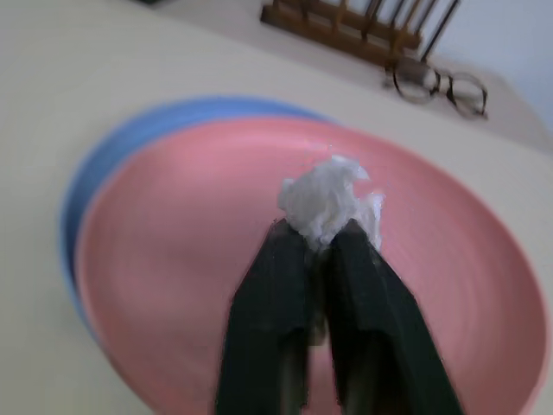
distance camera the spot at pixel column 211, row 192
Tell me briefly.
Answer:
0.185 meters or so.
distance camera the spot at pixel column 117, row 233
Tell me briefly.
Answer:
0.141 meters or so.
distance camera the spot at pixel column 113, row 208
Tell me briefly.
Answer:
0.143 meters or so.
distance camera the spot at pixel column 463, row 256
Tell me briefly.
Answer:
0.187 meters or so.
